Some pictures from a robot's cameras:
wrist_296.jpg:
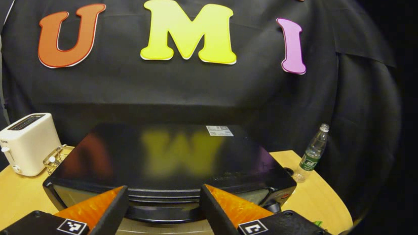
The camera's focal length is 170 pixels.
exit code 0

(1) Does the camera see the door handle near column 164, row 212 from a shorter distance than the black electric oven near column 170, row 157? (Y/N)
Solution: Y
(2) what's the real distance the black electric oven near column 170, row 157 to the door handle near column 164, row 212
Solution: around 8.3 centimetres
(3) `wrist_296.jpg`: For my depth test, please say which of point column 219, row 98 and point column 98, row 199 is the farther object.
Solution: point column 219, row 98
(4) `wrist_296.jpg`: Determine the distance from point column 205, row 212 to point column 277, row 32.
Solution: around 71.1 centimetres
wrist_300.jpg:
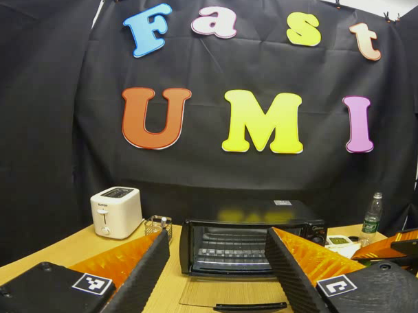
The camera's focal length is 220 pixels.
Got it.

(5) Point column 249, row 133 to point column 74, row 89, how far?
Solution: around 80.5 centimetres
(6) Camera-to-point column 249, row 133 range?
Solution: around 85.3 centimetres
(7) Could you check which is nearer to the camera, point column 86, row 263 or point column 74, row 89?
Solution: point column 86, row 263
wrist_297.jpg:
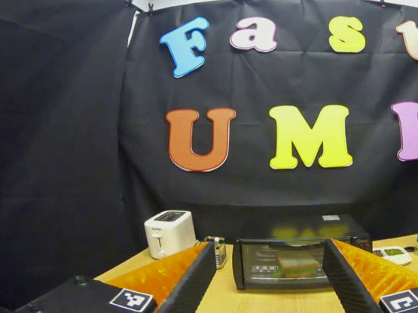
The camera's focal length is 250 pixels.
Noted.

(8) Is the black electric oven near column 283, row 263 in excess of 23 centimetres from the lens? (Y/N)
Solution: Y
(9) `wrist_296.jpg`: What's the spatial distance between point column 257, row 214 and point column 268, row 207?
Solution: around 11.1 centimetres
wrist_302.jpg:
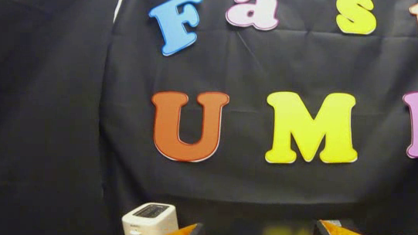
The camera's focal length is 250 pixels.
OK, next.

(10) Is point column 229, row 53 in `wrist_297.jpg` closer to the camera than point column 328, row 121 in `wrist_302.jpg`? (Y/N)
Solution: N
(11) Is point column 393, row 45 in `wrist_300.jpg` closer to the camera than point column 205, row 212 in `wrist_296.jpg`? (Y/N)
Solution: N
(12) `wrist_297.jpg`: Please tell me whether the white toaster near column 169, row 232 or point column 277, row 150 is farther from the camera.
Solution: point column 277, row 150
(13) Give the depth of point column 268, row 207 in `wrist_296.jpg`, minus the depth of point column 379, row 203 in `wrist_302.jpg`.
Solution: -50.7 centimetres
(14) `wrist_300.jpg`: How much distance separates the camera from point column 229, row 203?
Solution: around 59.6 centimetres
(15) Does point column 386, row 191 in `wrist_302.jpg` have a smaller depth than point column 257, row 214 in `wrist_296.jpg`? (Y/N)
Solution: N
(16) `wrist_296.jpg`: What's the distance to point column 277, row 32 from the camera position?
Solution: around 54.3 centimetres
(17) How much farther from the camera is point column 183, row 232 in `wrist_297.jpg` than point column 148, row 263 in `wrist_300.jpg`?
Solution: 67.1 centimetres
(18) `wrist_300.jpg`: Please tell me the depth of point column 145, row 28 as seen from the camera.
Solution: around 86.8 centimetres
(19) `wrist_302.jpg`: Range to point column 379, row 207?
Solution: around 67.6 centimetres
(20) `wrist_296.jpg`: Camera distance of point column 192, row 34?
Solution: around 47.3 centimetres
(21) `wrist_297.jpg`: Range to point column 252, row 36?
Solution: around 96.9 centimetres
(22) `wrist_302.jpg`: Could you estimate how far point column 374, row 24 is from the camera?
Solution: around 80.3 centimetres
